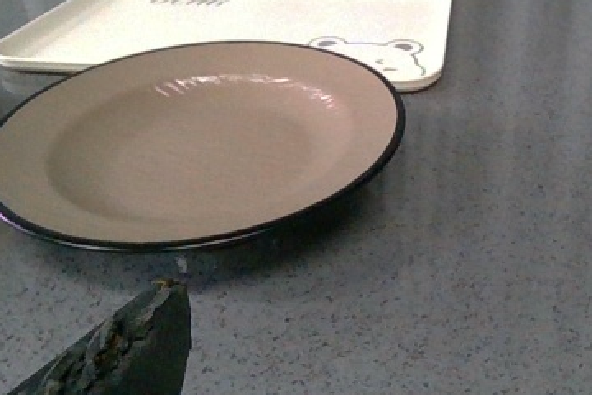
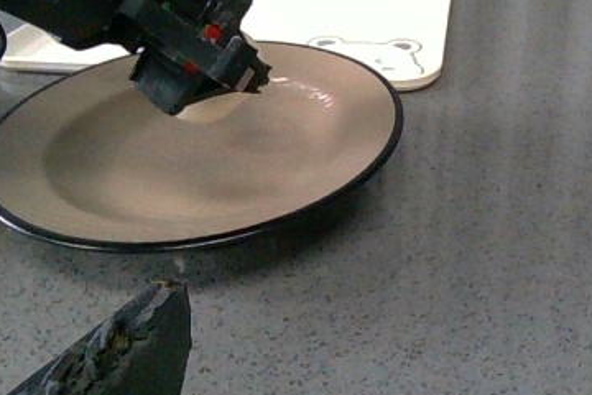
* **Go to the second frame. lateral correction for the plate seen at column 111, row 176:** left
